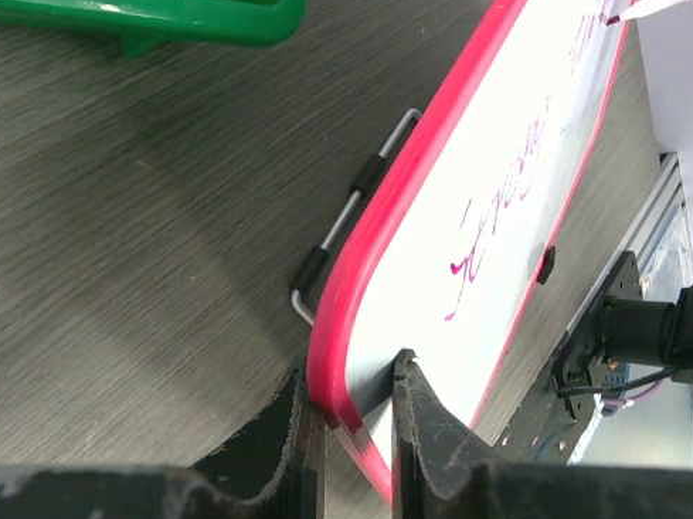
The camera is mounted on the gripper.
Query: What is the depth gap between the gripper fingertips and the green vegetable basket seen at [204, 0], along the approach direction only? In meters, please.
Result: 0.104 meters
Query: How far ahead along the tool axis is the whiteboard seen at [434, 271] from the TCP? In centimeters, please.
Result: 1.9 centimeters
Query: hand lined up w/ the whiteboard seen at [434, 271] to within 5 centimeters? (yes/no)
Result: Yes
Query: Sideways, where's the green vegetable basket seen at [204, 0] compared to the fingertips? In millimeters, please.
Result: 48 millimeters to the left
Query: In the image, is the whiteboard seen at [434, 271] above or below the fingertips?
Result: Above
